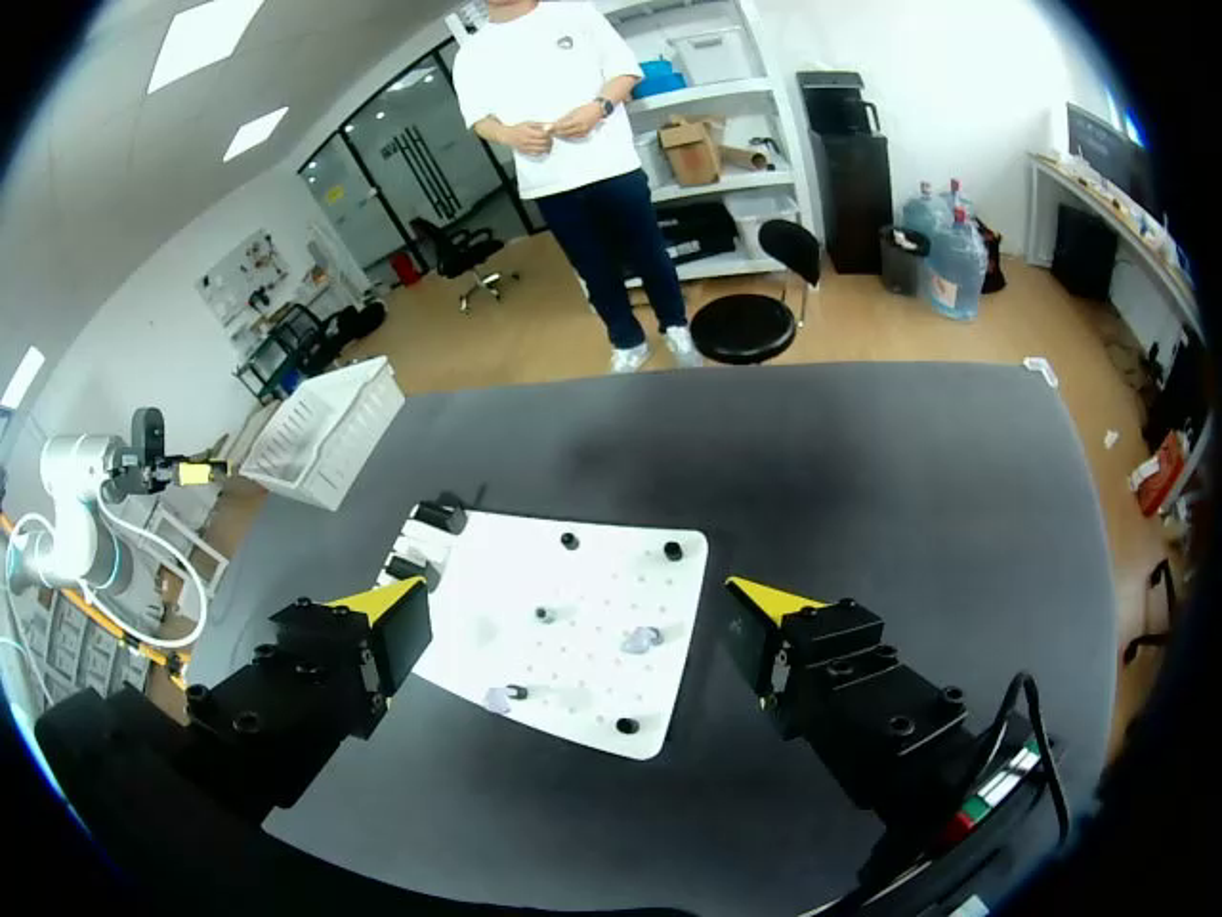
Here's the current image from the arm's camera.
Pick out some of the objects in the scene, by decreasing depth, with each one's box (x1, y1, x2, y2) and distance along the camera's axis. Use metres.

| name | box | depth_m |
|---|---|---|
| black office chair | [412, 218, 504, 315] | 2.408 |
| white shelf | [626, 245, 785, 288] | 1.663 |
| white plastic basket | [724, 191, 800, 258] | 1.541 |
| white plastic basket | [634, 132, 674, 189] | 1.408 |
| white shelf | [651, 168, 794, 204] | 1.311 |
| black trash bin | [878, 225, 932, 296] | 1.261 |
| cardboard box | [659, 117, 720, 187] | 1.232 |
| black office chair | [691, 220, 821, 365] | 1.048 |
| black round stool | [691, 294, 796, 365] | 1.048 |
| white plastic basket | [241, 357, 405, 512] | 0.641 |
| white pegboard | [391, 512, 708, 760] | 0.253 |
| clear plastic piece | [622, 627, 663, 655] | 0.227 |

